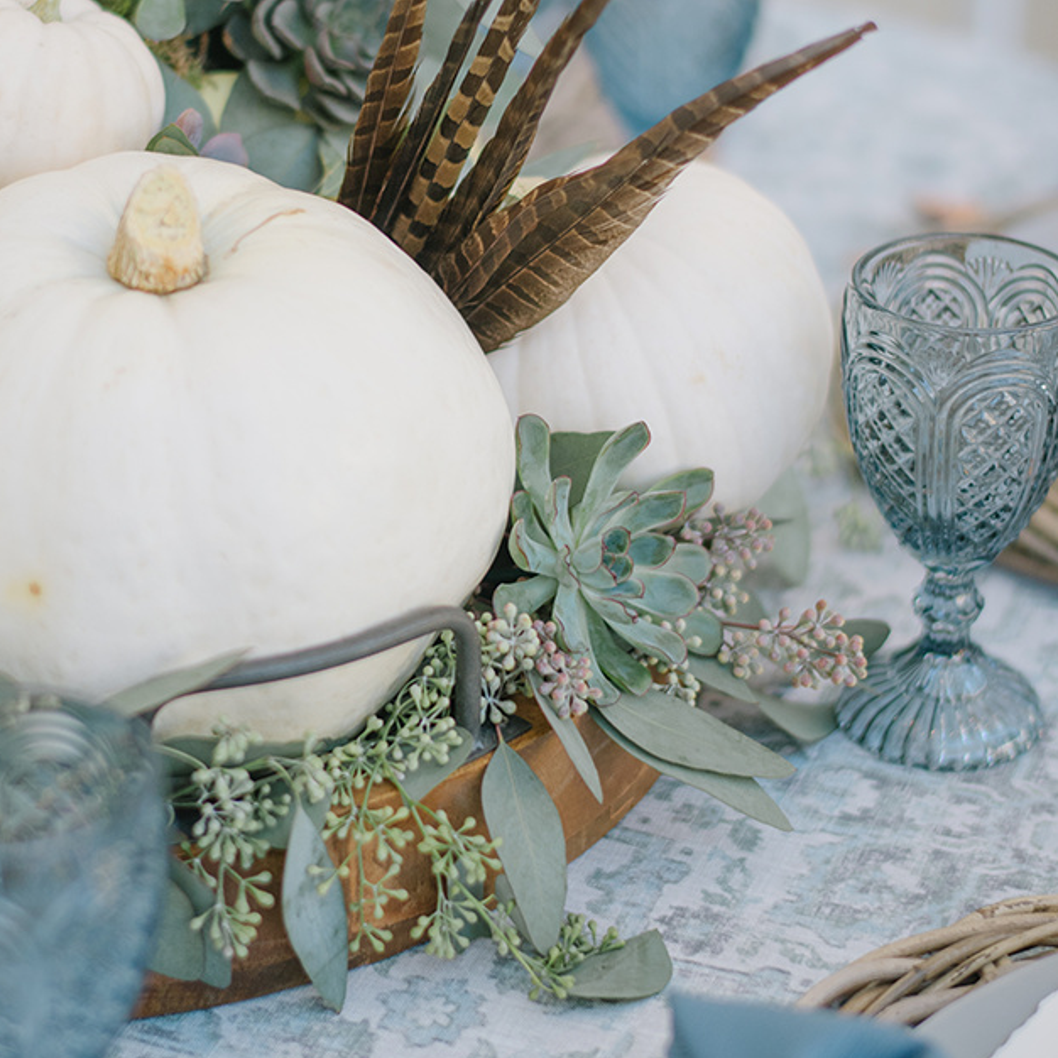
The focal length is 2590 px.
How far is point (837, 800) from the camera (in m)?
0.905
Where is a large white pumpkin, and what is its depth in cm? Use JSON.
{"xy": [186, 447], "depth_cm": 76.2}
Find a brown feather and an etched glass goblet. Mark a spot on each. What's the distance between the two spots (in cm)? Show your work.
Brown feather: at (597, 207), depth: about 83.9 cm
Etched glass goblet: at (21, 992), depth: about 63.2 cm
Offset across the image: about 25.8 cm
Depth offset = 83.9 - 63.2 = 20.7 cm
Straight-line distance = sqrt(offset across the image^2 + depth offset^2) = sqrt(25.8^2 + 20.7^2) = 33.1 cm
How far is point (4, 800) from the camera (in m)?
0.655
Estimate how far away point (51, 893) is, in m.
0.625
